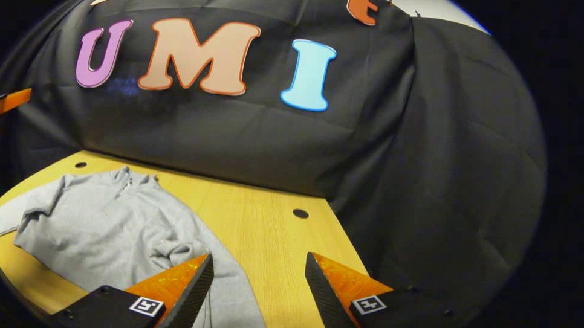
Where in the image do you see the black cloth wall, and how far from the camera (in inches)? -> (246, 127), 24 in
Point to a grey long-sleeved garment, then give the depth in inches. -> (113, 227), 10 in
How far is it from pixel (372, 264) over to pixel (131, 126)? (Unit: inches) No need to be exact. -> 47
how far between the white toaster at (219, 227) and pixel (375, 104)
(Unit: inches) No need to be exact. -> White toaster not visible.
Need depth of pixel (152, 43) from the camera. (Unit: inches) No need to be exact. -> 16
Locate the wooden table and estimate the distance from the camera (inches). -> (271, 224), 20 in
